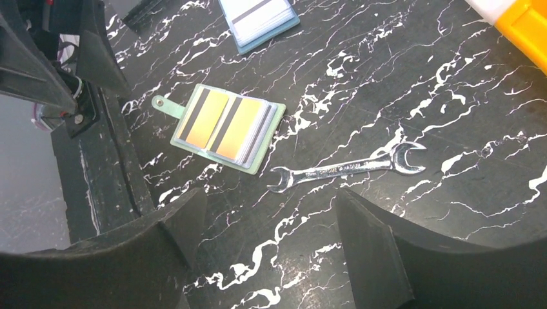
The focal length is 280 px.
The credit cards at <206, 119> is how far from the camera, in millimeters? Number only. 405
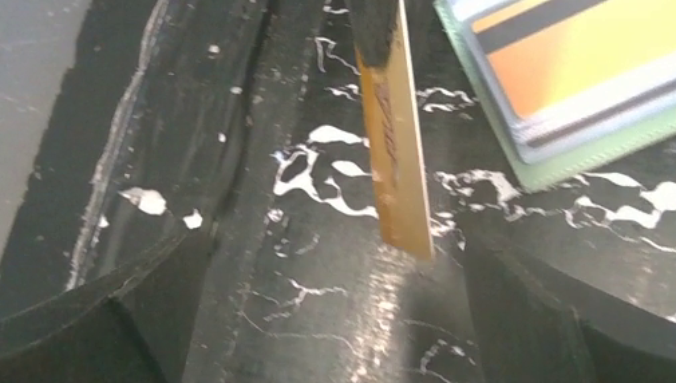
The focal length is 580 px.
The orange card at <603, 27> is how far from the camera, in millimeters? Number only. 240
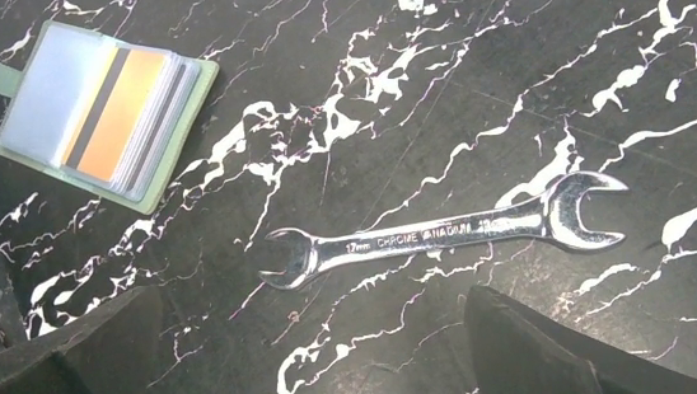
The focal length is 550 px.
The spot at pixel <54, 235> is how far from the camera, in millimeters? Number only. 355
